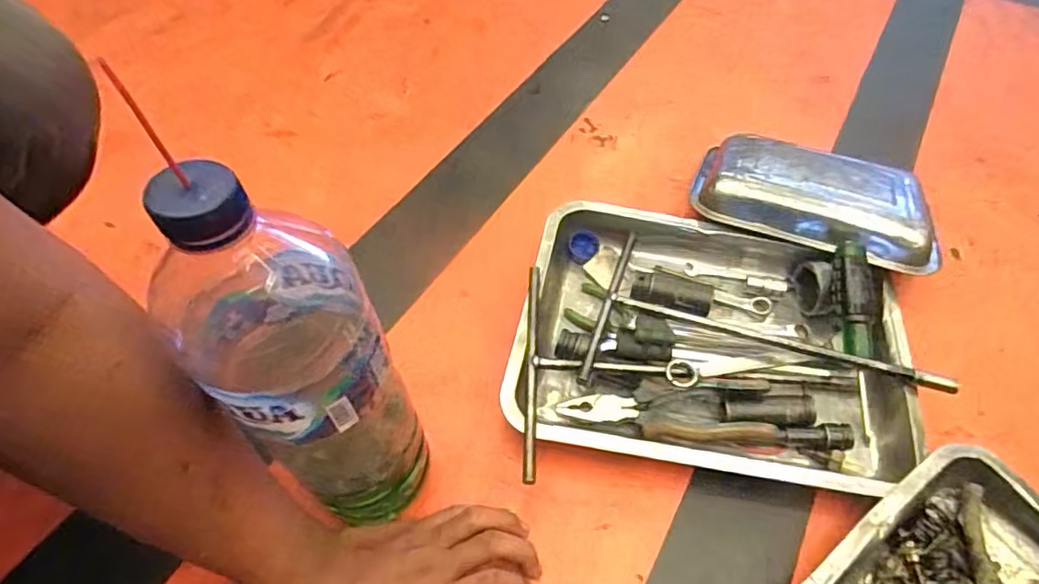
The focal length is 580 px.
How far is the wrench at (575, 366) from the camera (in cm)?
48.6
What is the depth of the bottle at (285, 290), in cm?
32.9
